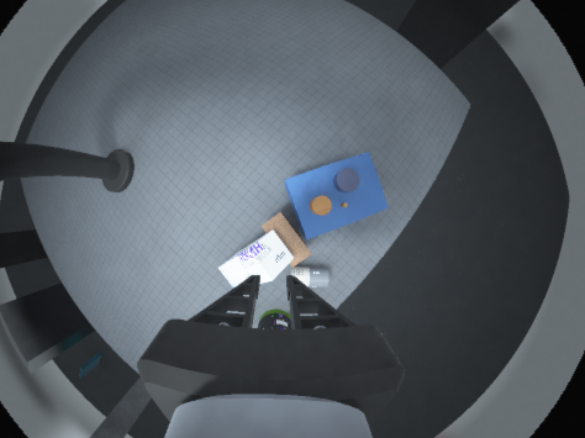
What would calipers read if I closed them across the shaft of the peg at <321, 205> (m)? approx. 0.023 meters
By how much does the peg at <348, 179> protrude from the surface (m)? approx. 0.018 meters
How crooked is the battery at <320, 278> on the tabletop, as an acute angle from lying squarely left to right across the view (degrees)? approx. 3°
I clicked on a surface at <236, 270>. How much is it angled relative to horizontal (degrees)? approx. 46°
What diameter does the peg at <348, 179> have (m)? approx. 0.030 meters
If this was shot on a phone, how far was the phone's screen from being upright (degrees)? approx. 86°
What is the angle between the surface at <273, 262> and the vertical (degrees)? approx. 46°
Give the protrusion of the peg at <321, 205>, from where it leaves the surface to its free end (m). approx. 0.029 meters
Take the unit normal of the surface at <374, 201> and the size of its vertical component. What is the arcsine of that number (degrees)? approx. 90°
